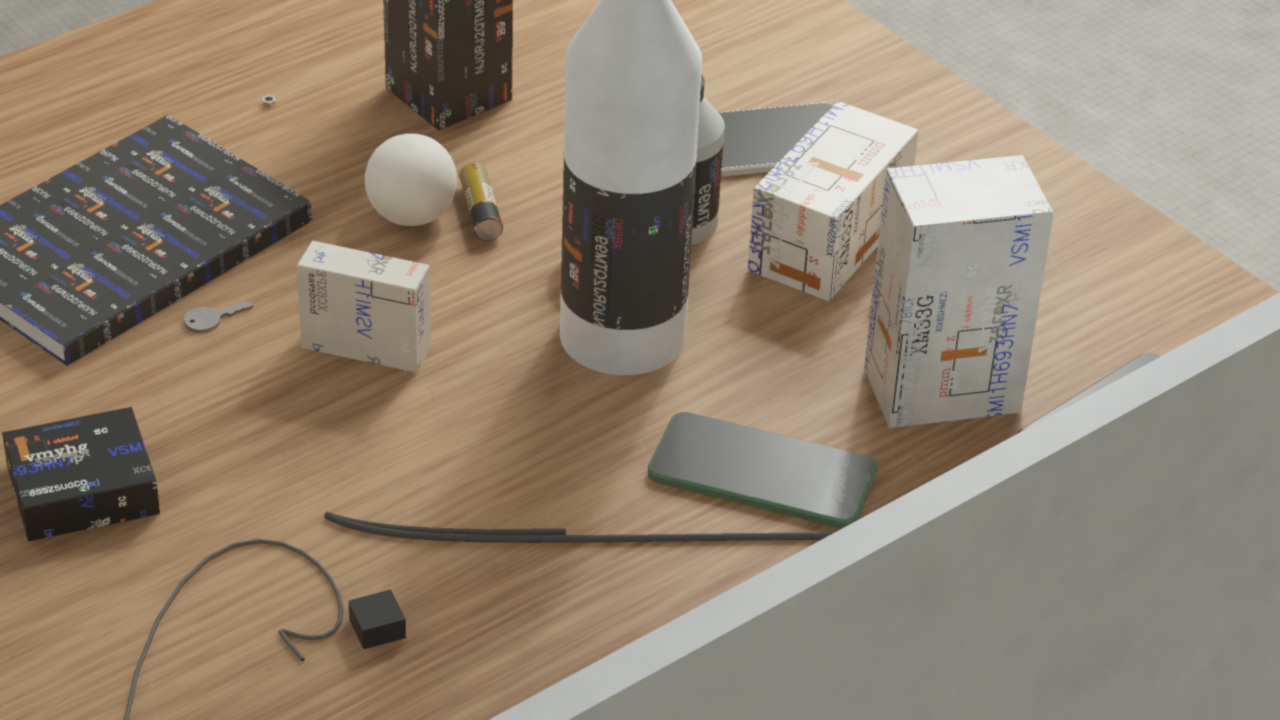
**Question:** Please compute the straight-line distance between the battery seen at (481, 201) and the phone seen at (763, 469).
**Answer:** My estimate is 1.1 ft.

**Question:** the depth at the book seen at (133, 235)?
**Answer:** Depth: 6.6 ft.

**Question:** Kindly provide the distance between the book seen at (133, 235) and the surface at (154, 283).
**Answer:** That's roughly 0.2 ft.

